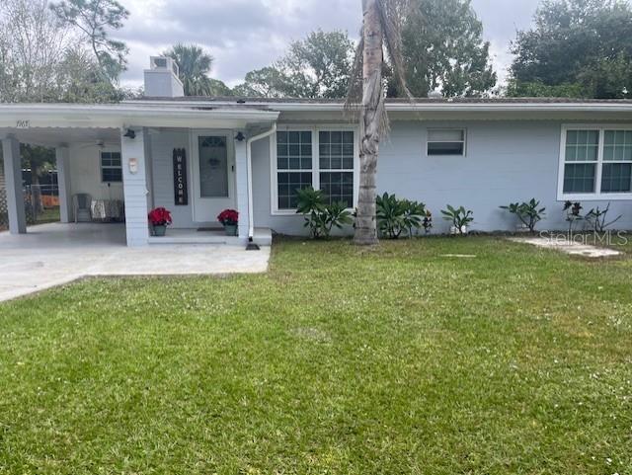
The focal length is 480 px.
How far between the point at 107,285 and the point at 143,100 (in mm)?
6230

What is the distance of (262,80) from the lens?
32344mm

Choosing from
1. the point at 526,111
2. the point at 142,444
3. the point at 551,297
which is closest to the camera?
the point at 142,444

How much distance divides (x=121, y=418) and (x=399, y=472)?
5.12 ft

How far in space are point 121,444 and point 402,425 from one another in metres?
1.49

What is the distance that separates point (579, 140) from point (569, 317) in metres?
7.92

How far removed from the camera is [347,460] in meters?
2.34

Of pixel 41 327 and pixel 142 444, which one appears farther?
pixel 41 327

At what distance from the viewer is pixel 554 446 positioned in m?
2.44

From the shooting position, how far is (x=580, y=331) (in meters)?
4.12

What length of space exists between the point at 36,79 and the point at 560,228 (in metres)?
18.0

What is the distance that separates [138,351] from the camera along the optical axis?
3.65m

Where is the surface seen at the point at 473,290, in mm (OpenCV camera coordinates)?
(1830, 619, 5539)

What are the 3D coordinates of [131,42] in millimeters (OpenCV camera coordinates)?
(-10284, -10863, 26625)

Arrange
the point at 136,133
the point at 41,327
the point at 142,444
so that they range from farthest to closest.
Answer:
the point at 136,133 > the point at 41,327 > the point at 142,444

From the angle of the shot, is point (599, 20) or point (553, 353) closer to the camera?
point (553, 353)

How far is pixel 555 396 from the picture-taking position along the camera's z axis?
9.66ft

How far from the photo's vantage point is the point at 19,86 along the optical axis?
17.1 m

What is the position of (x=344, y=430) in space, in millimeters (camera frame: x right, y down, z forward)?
(154, 1051, 2604)

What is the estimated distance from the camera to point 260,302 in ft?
16.4

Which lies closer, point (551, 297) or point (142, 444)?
point (142, 444)

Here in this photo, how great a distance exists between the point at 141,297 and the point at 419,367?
10.5ft

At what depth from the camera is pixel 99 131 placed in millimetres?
9602
